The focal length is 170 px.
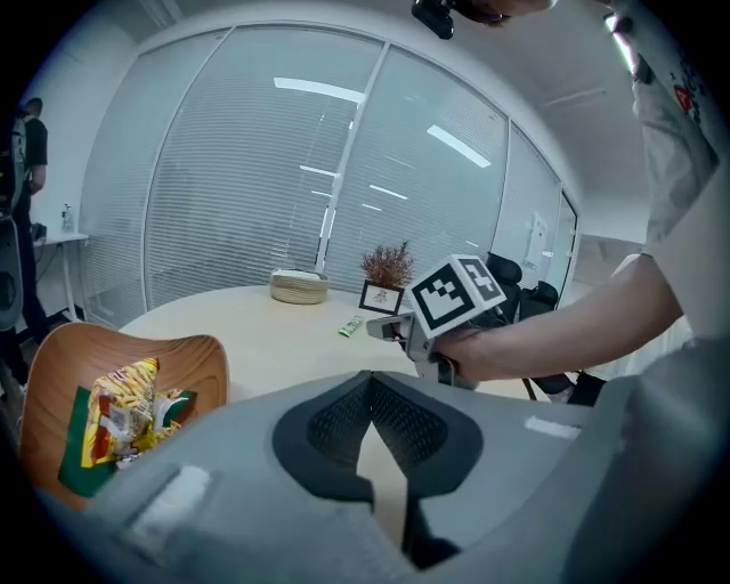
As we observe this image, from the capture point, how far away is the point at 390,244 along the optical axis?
0.88m

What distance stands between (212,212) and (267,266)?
397mm

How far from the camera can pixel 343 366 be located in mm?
303

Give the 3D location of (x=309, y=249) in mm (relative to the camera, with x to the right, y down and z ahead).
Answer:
(-275, -191, 796)

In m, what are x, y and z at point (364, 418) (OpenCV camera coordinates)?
(-0.002, 0.081, 0.093)

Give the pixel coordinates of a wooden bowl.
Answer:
(53,365)

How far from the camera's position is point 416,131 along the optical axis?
0.74 meters

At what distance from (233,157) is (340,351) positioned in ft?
3.27

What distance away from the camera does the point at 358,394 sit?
0.09 m

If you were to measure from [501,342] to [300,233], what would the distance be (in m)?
0.83

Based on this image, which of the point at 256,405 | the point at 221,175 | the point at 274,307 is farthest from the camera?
the point at 221,175

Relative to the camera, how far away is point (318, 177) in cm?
72.0

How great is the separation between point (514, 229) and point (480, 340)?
1503 millimetres

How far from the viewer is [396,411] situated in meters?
0.08

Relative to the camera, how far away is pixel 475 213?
95.7 cm

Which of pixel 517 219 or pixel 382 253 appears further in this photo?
pixel 517 219

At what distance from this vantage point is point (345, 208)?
0.78 meters

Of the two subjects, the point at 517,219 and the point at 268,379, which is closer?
the point at 268,379
